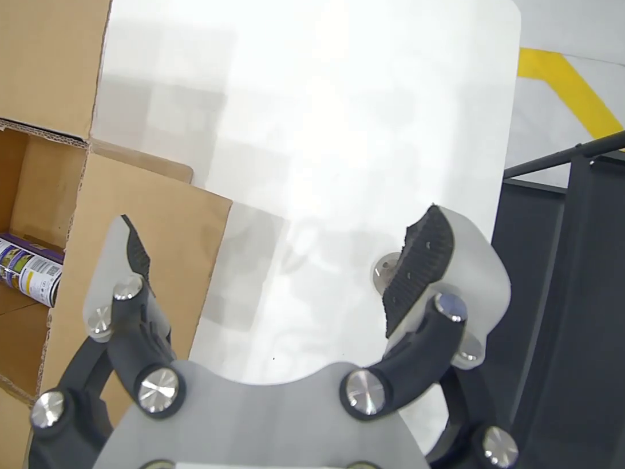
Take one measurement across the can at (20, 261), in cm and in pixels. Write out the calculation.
Physical size: about 6.1 cm
Edges: (11, 287), (27, 242)
Size in the image = sqrt((27 - 11)^2 + (287 - 242)^2) = 48 px
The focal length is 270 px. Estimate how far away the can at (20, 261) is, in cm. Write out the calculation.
Depth = focal length * physical size / size in the image = 270 * 6.1 / 48 = 34.3 cm
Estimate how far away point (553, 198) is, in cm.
76.6
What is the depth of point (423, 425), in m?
0.29
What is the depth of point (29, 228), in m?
0.41
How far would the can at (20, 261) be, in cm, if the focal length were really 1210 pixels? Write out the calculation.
Depth = focal length * physical size / size in the image = 1210 * 6.1 / 48 = 153.8 cm
